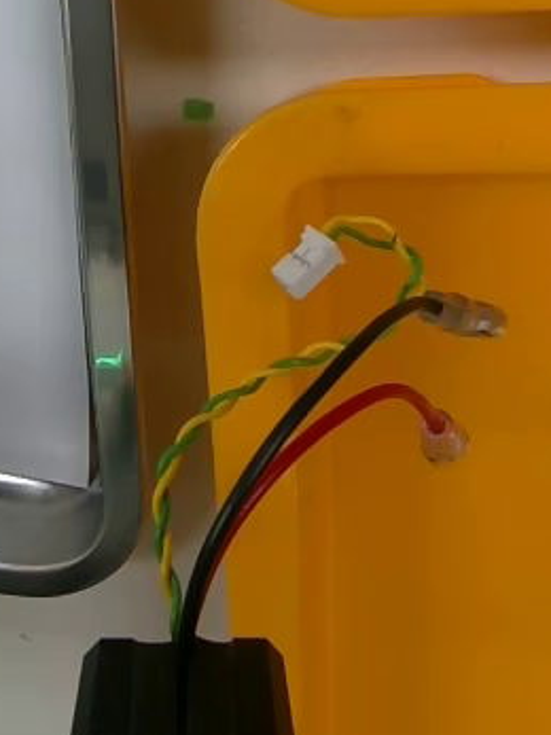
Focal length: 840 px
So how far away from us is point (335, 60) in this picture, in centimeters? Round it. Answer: 20 cm
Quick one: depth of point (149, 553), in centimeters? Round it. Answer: 28 cm
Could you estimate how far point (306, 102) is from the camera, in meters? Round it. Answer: 0.14 m
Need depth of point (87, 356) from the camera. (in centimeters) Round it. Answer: 23 cm
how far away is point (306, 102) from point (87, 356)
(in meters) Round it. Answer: 0.12 m
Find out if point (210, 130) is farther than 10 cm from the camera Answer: Yes
